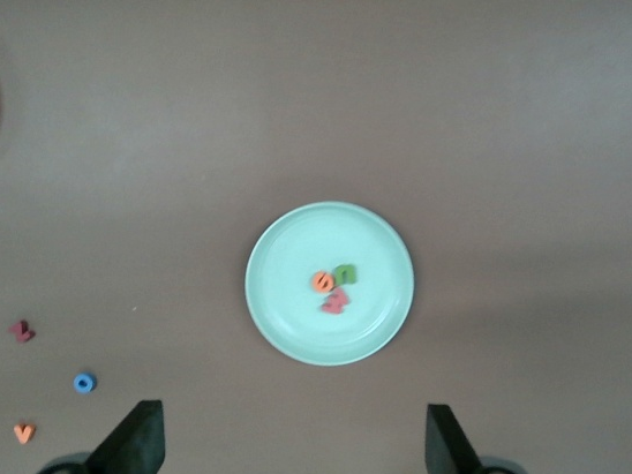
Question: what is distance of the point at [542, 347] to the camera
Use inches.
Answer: The depth is 22 inches.

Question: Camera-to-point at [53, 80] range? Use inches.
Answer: Looks like 21 inches.

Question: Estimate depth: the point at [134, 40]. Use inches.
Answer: It's 21 inches away.

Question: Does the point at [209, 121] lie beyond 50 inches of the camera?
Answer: no

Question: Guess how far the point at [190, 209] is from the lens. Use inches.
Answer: Roughly 22 inches.

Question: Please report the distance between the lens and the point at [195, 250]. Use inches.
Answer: 22 inches from the camera.

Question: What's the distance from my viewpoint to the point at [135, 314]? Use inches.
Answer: 23 inches or so.

